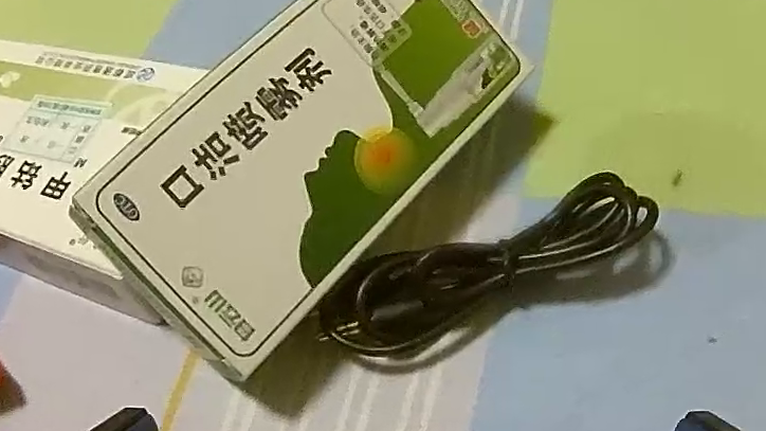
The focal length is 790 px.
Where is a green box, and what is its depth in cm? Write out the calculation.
Location: (312, 131)
Edges: (229, 56), (386, 228)
Apparent span = sqrt((386 - 229)^2 + (228 - 56)^2) = 233 px
True span: about 5.5 cm
Depth = focal length * true span / apparent span = 790 * 5.5 / 233 = 18.6 cm
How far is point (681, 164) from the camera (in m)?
0.21
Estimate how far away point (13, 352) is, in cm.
20.9
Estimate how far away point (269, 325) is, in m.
0.17
